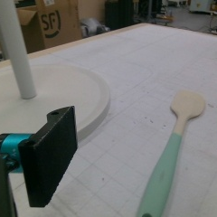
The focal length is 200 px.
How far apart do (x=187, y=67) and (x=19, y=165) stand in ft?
1.17

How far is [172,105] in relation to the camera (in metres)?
0.26

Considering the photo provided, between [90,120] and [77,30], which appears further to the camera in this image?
[77,30]

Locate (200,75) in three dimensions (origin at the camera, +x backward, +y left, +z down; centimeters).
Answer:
(-33.4, -16.3, -5.9)

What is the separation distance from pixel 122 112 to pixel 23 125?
0.373 feet

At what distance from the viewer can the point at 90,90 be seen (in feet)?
0.91

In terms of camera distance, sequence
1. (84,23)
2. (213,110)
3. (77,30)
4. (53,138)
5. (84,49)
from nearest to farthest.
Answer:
(53,138), (213,110), (84,49), (77,30), (84,23)

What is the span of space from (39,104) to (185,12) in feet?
13.78

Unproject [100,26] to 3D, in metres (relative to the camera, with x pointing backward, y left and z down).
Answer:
(-2.502, 0.092, -1.036)

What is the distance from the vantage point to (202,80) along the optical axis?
1.044 feet

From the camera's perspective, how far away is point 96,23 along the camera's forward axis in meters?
2.50

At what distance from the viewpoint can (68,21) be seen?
1910mm

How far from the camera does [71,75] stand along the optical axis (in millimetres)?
318

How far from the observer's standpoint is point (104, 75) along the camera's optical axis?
1.122 ft

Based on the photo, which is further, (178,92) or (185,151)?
(178,92)

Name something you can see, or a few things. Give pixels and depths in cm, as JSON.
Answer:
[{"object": "spoon", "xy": [173, 140], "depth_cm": 20.0}]

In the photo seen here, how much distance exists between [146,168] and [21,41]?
19.4 centimetres

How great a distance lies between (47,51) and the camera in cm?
44.9
